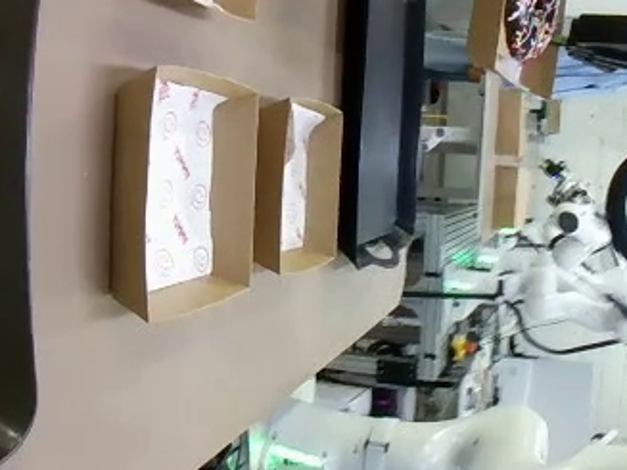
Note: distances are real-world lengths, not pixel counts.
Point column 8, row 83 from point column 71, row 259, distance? Roughly 11.3 centimeters
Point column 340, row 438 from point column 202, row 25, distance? Roughly 66.8 centimeters
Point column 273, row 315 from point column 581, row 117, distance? Roughly 440.7 centimeters
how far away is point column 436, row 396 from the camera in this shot Roughly 276.0 centimeters
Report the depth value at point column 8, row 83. Roughly 27.6 centimeters
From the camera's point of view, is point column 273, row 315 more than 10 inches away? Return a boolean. True
